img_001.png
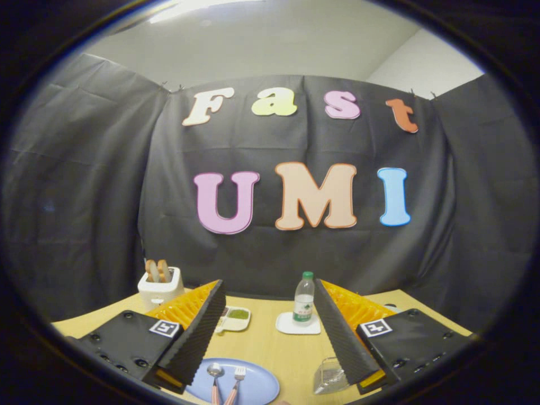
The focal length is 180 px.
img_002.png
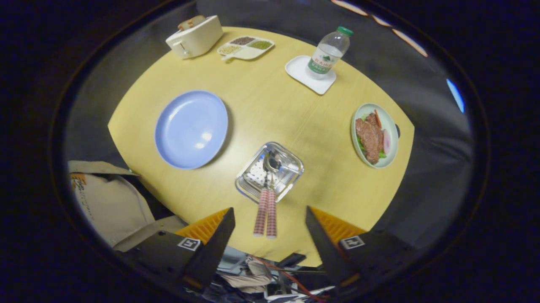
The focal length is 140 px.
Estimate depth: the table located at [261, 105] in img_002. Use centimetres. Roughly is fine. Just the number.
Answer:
32
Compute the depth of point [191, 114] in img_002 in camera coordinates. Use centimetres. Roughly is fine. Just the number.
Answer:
29
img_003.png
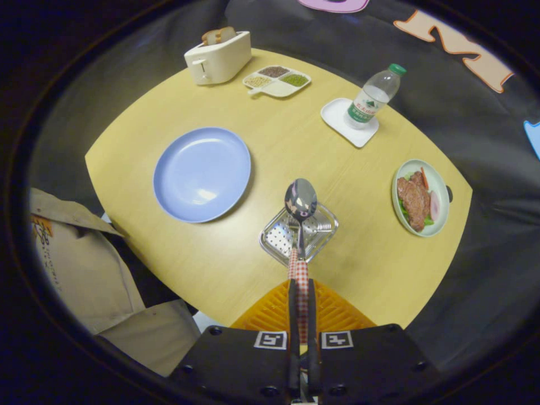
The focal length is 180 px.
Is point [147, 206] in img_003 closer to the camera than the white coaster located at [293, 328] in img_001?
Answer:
yes
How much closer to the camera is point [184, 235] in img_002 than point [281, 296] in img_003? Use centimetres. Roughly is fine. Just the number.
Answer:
4
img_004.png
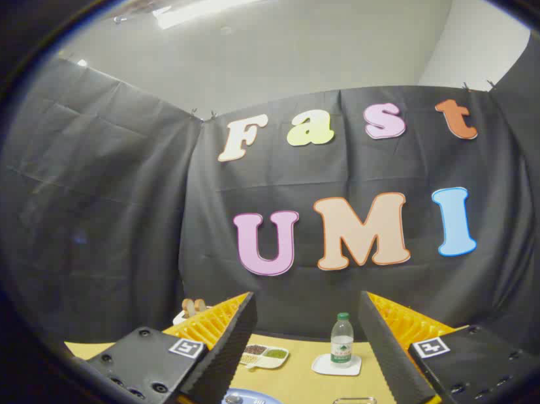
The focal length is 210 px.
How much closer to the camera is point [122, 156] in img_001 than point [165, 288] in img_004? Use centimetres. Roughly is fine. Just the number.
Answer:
21
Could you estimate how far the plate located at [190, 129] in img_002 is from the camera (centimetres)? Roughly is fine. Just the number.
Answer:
30
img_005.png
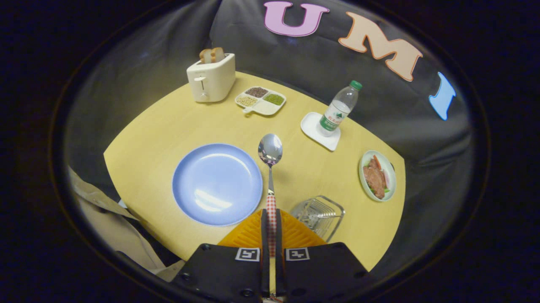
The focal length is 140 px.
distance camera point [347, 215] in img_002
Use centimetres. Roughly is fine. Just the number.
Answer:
33
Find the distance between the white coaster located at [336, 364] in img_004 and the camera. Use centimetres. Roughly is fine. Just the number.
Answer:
40
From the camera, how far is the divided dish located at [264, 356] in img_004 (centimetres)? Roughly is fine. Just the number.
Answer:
52
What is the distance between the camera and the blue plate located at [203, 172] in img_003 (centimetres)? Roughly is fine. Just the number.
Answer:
36
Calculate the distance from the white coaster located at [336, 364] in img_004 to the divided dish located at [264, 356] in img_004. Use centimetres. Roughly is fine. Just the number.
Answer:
24
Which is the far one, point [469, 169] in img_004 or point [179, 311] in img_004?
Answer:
point [179, 311] in img_004
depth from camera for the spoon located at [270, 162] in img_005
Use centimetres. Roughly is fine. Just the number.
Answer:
20
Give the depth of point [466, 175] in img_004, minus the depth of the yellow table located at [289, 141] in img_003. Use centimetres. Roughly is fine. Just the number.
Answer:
21
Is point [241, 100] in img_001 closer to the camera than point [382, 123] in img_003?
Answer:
no
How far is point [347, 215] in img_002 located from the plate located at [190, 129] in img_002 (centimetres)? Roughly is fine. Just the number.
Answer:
50
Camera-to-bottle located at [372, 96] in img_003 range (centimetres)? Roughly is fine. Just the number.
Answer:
26
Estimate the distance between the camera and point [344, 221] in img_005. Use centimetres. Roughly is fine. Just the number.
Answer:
29
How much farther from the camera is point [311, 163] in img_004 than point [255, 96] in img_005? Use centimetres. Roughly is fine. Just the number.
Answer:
44
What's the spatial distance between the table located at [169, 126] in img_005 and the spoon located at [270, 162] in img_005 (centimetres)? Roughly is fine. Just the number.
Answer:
41
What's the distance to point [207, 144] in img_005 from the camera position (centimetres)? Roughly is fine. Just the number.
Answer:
32
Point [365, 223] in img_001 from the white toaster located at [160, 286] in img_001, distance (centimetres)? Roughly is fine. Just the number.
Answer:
80
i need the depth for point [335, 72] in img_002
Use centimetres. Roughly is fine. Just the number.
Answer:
33
